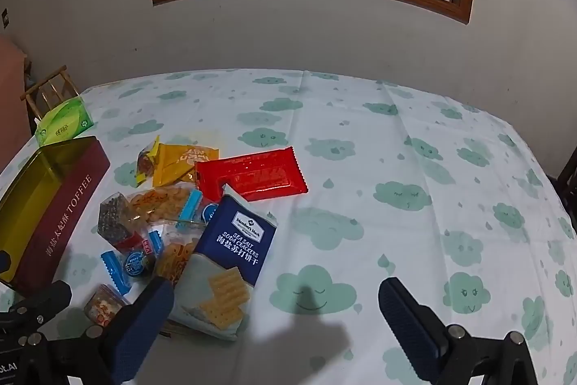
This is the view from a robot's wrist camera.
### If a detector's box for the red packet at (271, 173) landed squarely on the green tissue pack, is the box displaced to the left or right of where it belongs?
left

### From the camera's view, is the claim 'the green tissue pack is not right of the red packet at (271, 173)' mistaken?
no

